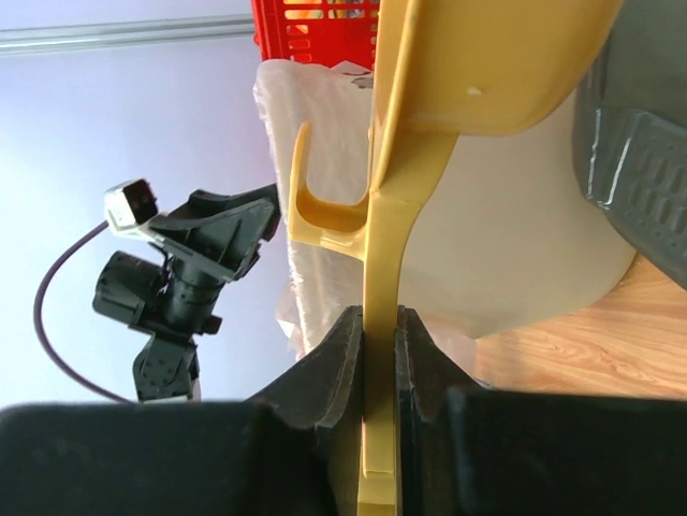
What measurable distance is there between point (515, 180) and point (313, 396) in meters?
0.234

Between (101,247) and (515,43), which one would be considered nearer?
(515,43)

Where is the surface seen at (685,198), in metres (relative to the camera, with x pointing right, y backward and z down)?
(0.152, -0.193, -0.027)

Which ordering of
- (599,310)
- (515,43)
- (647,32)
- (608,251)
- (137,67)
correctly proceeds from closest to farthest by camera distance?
(515,43), (647,32), (608,251), (599,310), (137,67)

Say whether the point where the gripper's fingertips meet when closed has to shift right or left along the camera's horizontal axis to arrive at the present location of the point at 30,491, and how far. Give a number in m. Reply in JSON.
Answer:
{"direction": "left", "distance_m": 0.026}

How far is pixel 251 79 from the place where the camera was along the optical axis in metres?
0.959

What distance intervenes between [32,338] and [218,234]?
26.99 inches

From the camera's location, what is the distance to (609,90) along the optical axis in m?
0.235

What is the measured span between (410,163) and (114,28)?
100.1 centimetres

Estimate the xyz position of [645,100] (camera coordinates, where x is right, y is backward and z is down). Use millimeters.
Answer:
(172, -247, -89)

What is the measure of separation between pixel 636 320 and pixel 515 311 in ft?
0.372

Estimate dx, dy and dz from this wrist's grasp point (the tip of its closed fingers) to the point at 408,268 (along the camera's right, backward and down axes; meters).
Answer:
(0.032, -0.111, -0.011)

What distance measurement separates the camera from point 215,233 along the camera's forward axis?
45.7 cm

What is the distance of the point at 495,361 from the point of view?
625 mm

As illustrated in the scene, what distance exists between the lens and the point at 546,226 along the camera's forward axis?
281 millimetres

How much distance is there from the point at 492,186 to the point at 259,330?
0.740 m

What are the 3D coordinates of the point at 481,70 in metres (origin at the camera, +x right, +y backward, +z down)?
(0.024, -0.079, -0.033)

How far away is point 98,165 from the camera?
921mm

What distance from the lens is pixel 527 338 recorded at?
1.700 ft

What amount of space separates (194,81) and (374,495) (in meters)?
0.971

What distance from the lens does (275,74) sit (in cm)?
29.0

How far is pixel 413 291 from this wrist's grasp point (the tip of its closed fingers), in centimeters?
12.2

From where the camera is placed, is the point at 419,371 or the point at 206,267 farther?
the point at 206,267

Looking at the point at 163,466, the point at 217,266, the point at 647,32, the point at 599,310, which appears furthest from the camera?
the point at 217,266

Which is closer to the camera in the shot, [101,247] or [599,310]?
[599,310]

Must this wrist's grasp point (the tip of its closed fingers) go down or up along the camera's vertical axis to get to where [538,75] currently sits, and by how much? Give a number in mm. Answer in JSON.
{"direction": "up", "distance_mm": 49}

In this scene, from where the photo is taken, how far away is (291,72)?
0.954ft
